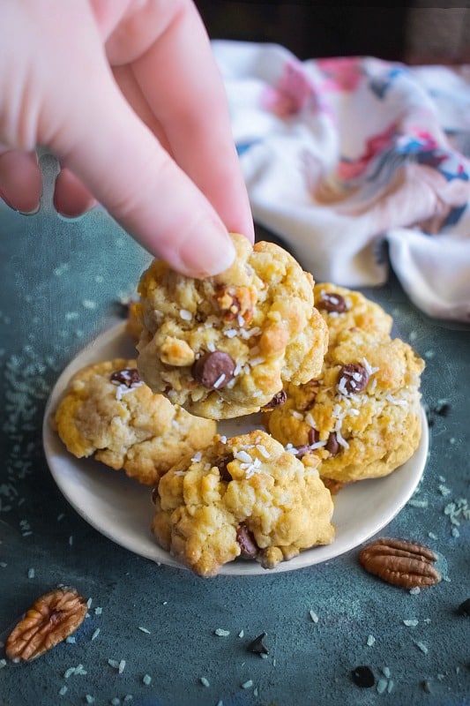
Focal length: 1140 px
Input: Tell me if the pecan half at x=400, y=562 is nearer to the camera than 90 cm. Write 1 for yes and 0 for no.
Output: 1
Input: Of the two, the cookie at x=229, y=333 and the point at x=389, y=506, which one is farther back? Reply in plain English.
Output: Seen from the camera, of the cookie at x=229, y=333 and the point at x=389, y=506 the further one is the point at x=389, y=506.
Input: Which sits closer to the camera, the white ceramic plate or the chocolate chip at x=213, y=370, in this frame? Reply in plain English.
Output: When the white ceramic plate and the chocolate chip at x=213, y=370 are compared by distance to the camera, the closer is the chocolate chip.
